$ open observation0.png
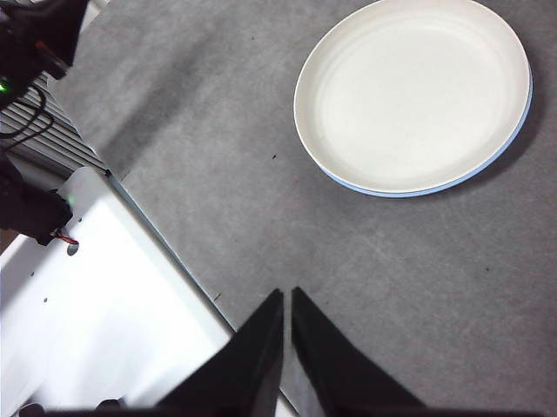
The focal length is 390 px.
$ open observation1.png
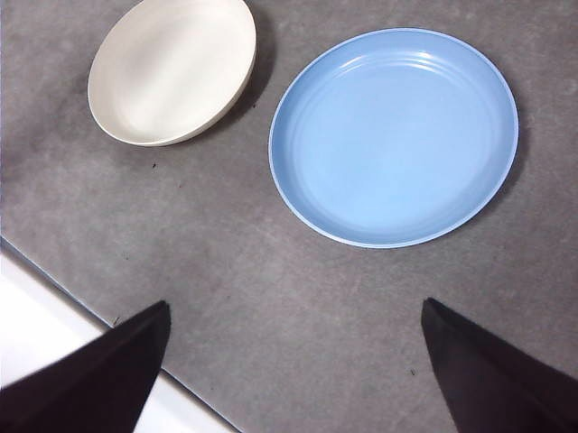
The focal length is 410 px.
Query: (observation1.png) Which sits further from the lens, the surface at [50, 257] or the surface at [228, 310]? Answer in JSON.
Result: {"result": "surface at [50, 257]"}
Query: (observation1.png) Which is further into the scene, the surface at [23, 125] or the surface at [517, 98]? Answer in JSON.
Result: {"result": "surface at [23, 125]"}
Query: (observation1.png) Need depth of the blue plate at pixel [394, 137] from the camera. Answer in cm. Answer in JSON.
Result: {"result_cm": 35.4}
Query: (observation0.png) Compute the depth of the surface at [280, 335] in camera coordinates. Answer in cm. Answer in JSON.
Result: {"result_cm": 10.7}
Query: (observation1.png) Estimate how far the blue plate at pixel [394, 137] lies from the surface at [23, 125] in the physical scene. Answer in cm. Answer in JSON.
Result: {"result_cm": 45.0}
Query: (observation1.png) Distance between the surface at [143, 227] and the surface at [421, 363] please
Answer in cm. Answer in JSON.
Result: {"result_cm": 28.3}
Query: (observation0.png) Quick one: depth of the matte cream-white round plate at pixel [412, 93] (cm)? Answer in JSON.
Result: {"result_cm": 37.5}
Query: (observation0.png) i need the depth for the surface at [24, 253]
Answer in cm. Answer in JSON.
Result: {"result_cm": 52.5}
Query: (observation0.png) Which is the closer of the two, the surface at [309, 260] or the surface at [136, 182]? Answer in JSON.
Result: {"result": "surface at [309, 260]"}
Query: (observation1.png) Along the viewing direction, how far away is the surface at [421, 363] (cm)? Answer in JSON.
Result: {"result_cm": 29.8}
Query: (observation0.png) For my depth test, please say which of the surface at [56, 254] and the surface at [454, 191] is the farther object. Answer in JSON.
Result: {"result": "surface at [56, 254]"}
